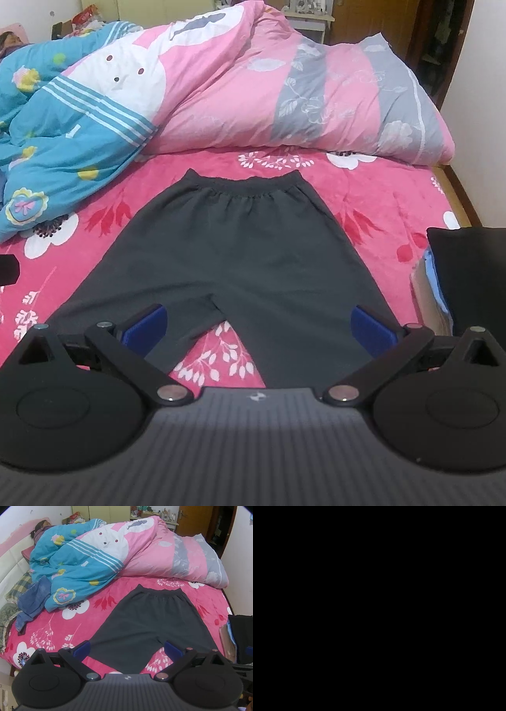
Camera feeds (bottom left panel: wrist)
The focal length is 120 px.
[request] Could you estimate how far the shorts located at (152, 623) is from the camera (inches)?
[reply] 22.7in or so.
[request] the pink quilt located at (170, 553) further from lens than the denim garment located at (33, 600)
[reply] Yes
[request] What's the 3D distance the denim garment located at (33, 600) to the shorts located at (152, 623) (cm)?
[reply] About 72.9cm, straight-line.
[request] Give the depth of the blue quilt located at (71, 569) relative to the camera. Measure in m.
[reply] 0.664m, roughly.
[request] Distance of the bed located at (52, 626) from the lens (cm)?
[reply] Roughly 57.9cm.
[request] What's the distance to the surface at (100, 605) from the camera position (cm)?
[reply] The surface at (100, 605) sits about 65.8cm away.
